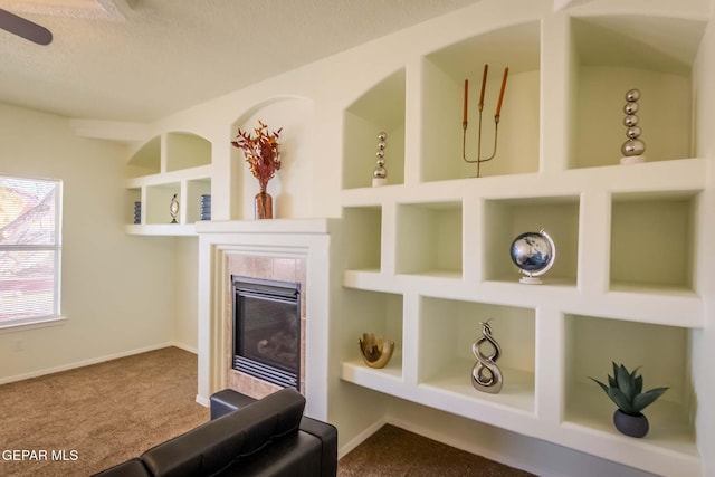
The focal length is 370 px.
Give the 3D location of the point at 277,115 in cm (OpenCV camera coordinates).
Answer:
(-66, -101, 301)

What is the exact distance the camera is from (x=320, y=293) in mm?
2369

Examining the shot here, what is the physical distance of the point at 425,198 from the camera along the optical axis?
2.09 m

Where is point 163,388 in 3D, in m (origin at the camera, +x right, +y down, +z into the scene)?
(-1.77, 1.37, 3.34)

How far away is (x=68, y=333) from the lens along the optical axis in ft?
12.6

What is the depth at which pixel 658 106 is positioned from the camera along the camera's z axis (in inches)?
76.2

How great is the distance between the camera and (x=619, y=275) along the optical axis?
2.00m

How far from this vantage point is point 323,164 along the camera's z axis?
2596 mm

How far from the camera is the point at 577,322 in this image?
2.07 m

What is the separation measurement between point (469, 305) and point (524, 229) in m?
0.61

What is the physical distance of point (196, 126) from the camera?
353 cm

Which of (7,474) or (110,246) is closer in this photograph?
(7,474)

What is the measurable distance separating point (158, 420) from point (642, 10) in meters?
3.81

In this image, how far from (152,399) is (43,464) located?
890mm

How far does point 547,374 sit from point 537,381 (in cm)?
6

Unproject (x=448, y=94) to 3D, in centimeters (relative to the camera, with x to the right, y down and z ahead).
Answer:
(59, -94, 238)

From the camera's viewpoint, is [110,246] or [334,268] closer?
[334,268]

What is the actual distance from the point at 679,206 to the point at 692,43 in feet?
2.49

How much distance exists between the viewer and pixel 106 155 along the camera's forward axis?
413cm

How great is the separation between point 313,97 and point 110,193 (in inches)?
116

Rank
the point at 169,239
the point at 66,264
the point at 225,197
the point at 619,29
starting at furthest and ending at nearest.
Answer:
the point at 169,239 > the point at 66,264 > the point at 225,197 > the point at 619,29

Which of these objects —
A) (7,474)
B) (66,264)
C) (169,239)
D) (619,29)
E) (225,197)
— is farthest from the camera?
(169,239)

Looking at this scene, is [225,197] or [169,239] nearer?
[225,197]
